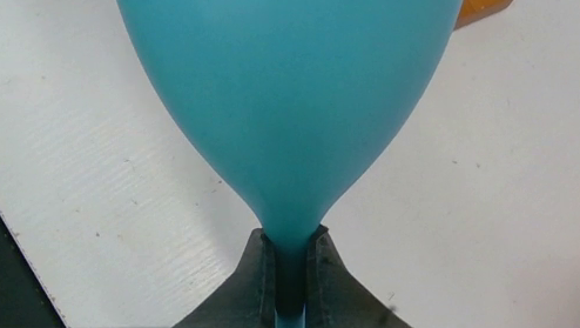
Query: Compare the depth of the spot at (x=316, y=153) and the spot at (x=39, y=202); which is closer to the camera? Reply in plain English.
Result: Weighing the spot at (x=316, y=153) against the spot at (x=39, y=202) for camera distance, the nearer is the spot at (x=316, y=153).
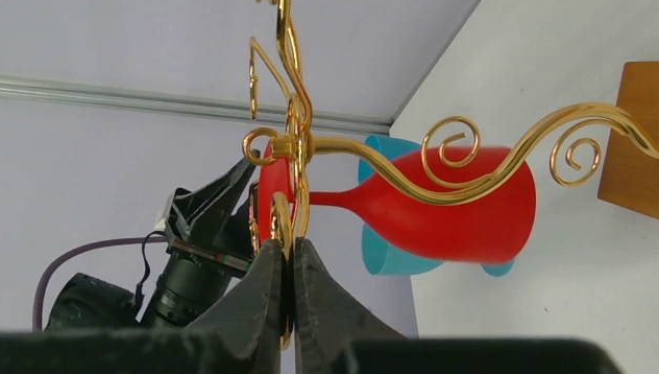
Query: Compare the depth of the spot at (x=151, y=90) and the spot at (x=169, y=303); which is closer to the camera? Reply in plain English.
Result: Weighing the spot at (x=151, y=90) against the spot at (x=169, y=303) for camera distance, the nearer is the spot at (x=169, y=303).
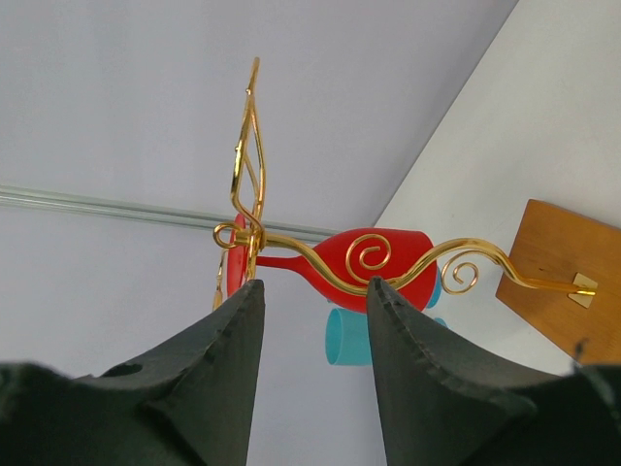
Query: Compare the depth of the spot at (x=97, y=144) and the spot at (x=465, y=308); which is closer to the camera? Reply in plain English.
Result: Weighing the spot at (x=97, y=144) against the spot at (x=465, y=308) for camera distance, the nearer is the spot at (x=465, y=308).
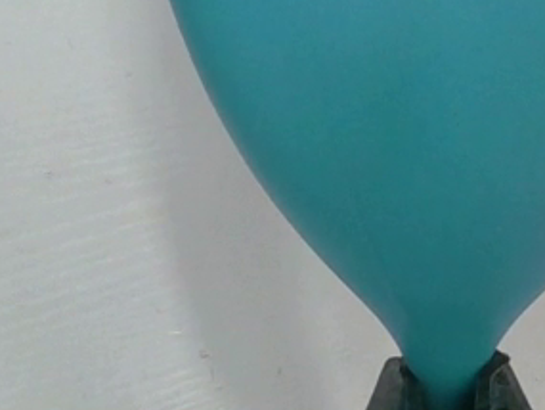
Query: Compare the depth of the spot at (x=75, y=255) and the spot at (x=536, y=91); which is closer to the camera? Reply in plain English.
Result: Weighing the spot at (x=75, y=255) against the spot at (x=536, y=91) for camera distance, the nearer is the spot at (x=536, y=91).
